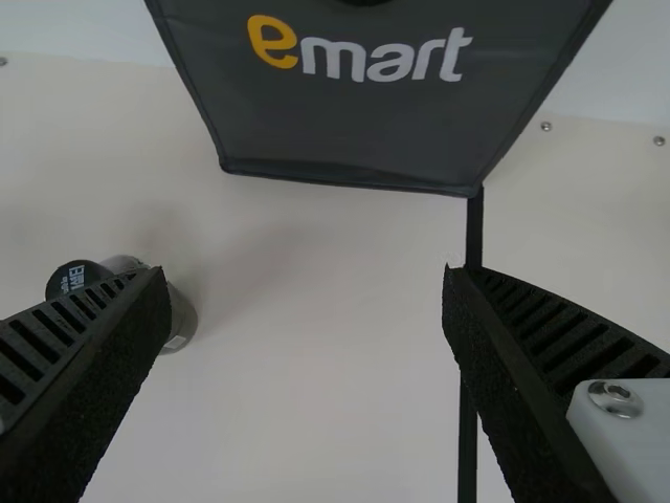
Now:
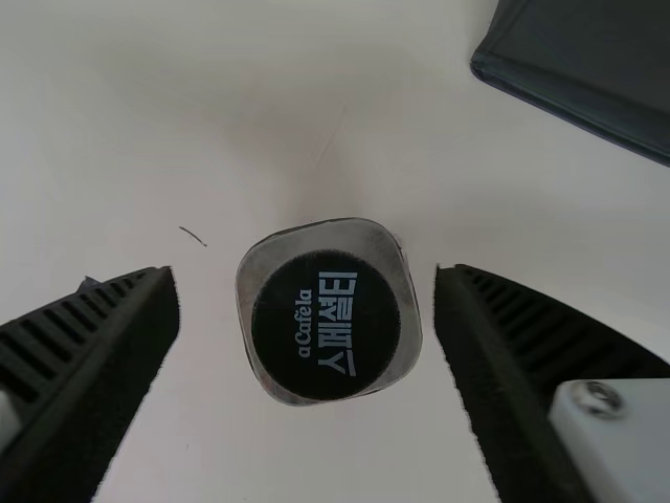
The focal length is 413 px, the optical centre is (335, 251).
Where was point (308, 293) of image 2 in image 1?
[65, 278]
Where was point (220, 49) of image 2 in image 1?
[72, 202]
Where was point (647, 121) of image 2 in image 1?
[315, 168]
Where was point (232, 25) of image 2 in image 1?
[77, 187]
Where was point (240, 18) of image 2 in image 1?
[81, 182]
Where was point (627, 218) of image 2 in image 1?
[335, 222]
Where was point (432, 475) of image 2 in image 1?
[257, 414]
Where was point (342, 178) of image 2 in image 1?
[159, 252]
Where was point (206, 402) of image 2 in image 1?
hidden
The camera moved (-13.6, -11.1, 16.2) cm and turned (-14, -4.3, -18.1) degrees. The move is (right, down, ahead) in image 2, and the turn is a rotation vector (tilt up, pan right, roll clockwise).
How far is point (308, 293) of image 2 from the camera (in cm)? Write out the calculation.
Same point in image 1: (65, 278)
Lens distortion: small
Without the rotation = (65, 278) rotated by (14, 4.3, 18.1) degrees = (118, 98)
Shift in y = 98 − 293 = -195 px
Pixels from centre = 98 − 251 = -153 px
Depth = (focal length × move down − pixels from centre × move ahead) ÷ shift = (413 × (-11.1) − (-153) × 16.2) ÷ (-195) = (-4584.3 − (-2478.6)) ÷ (-195) = -2105.7 ÷ (-195) = 10.8 cm
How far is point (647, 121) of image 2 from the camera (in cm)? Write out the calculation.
Same point in image 1: (315, 168)
Lens distortion: small
Without the rotation = (315, 168) rotated by (14, 4.3, 18.1) degrees = (391, 59)
Shift in x = 391 − 647 = -256 px
Pixels from centre = 391 − 335 = 56 px
Depth = (focal length × move right − pixels from centre × move ahead) ÷ shift = (413 × (-13.6) − 56 × 16.2) ÷ (-256) = (-5616.8 − 907.2) ÷ (-256) = -6524 ÷ (-256) = 25.5 cm
